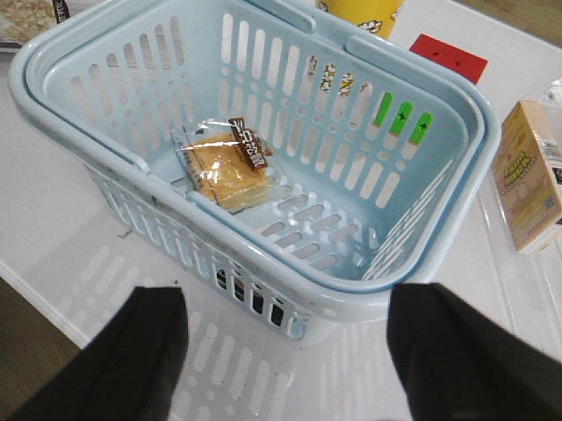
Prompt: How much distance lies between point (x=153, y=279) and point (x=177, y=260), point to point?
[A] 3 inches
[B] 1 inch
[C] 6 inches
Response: [B] 1 inch

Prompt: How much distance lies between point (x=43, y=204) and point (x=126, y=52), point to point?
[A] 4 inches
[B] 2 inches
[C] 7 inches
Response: [C] 7 inches

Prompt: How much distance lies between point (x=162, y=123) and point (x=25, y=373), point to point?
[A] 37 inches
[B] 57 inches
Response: [A] 37 inches

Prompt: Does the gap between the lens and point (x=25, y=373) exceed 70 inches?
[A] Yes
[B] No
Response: [B] No

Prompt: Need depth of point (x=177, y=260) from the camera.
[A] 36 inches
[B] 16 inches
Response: [B] 16 inches

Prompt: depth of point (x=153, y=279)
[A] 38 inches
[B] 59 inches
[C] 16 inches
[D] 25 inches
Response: [C] 16 inches

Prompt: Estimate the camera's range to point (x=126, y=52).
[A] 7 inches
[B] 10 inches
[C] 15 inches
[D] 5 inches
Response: [C] 15 inches

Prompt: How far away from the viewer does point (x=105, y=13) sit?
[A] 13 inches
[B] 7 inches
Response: [A] 13 inches

